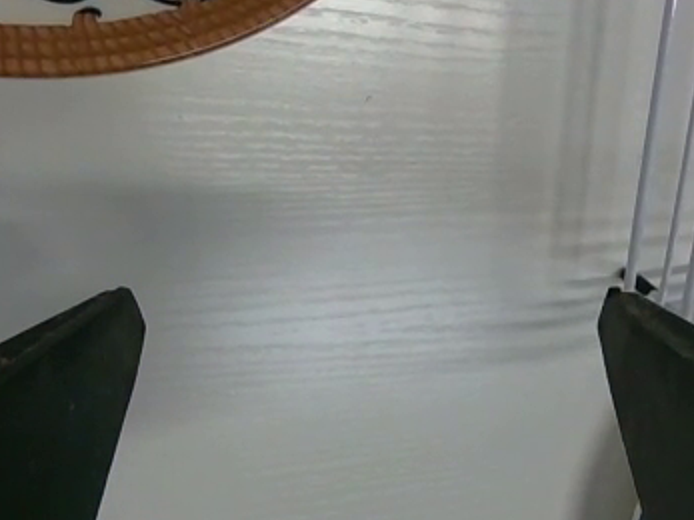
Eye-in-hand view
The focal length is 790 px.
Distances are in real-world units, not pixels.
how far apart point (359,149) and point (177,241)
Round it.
6 centimetres
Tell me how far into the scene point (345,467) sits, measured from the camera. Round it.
26 centimetres
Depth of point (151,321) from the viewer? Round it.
22 centimetres
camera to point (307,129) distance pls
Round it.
22 centimetres
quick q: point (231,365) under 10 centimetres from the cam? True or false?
false
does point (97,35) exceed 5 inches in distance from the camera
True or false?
true
